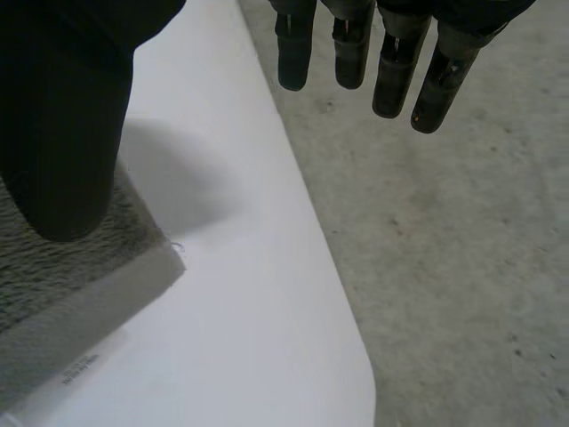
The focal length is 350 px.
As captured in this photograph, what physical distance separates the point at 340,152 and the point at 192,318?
0.39m

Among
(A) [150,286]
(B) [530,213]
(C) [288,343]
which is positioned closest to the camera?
(A) [150,286]

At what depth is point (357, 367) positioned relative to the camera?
0.50m

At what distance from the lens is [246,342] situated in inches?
9.88

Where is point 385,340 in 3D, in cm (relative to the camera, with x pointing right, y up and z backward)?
(16.5, -20.5, -55.2)

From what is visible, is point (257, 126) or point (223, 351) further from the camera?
point (257, 126)

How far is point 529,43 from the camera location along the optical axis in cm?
43.6

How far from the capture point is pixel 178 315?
195mm

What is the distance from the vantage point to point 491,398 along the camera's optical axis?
1.696ft

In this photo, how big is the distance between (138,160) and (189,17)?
0.22 m

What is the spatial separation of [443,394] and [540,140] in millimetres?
395

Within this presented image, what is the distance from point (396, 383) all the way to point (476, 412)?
0.12 meters

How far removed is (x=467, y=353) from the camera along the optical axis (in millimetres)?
518

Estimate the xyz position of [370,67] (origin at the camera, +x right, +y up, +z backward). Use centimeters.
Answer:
(12.6, 20.4, -49.6)

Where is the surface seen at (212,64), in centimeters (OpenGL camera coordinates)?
(-7.2, 15.2, -36.4)

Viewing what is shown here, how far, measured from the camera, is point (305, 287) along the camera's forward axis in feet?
1.32

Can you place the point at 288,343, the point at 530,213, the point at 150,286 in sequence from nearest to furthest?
the point at 150,286, the point at 288,343, the point at 530,213

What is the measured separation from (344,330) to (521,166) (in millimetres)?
324

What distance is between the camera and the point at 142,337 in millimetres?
168

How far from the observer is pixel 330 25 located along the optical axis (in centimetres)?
50.7

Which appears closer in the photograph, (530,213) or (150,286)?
(150,286)

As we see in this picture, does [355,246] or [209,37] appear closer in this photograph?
[209,37]

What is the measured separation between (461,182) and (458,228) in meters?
0.07
